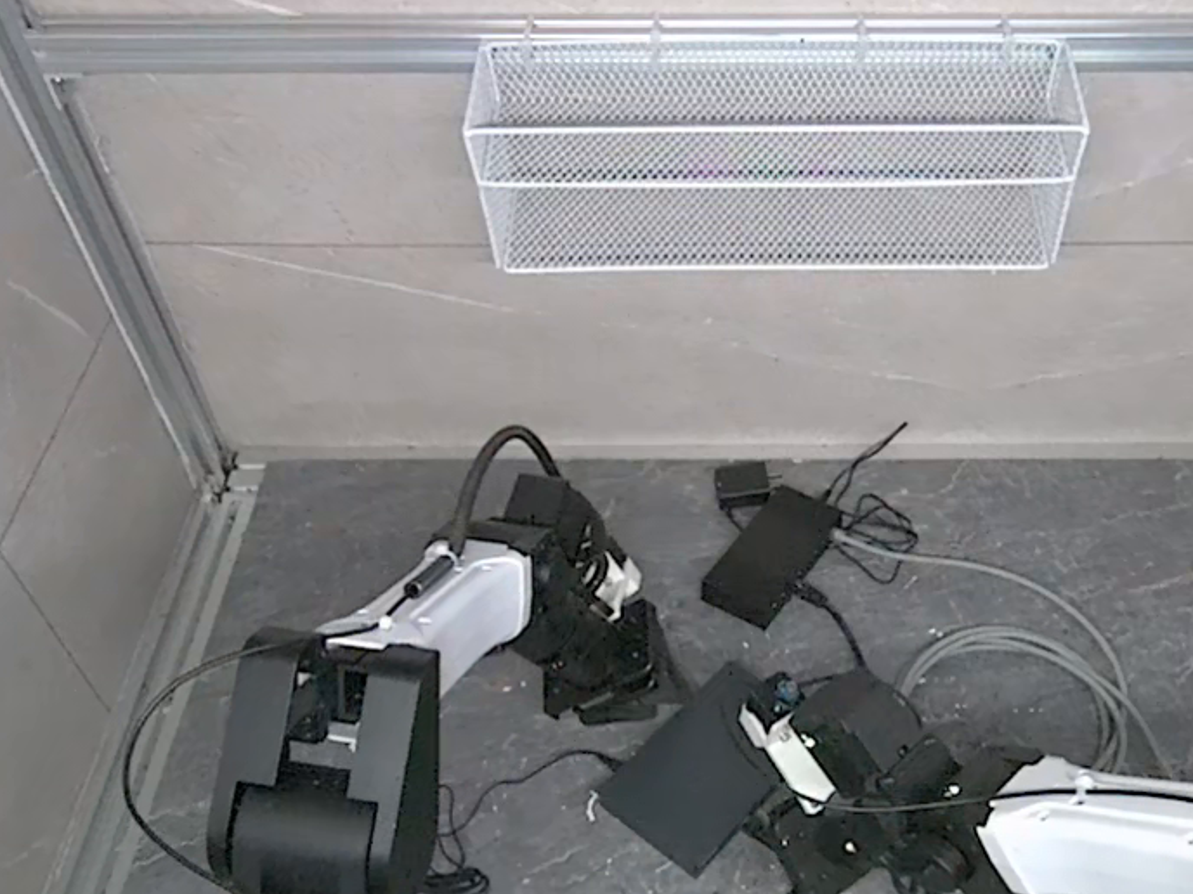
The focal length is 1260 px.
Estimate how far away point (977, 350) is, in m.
1.186
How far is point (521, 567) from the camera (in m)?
0.777
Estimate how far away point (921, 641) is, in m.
1.087
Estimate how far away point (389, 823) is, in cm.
58.8
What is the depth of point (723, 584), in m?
1.112
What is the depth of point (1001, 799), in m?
0.679
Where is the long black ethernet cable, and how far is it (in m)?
(801, 586), 1.123 m
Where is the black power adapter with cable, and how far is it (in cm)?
(741, 485), 120.0 cm
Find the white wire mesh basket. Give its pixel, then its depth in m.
(569, 177), 0.959 m
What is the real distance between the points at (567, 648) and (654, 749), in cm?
15.7
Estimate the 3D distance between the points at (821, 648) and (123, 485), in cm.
64.7
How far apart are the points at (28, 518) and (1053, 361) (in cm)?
88.2
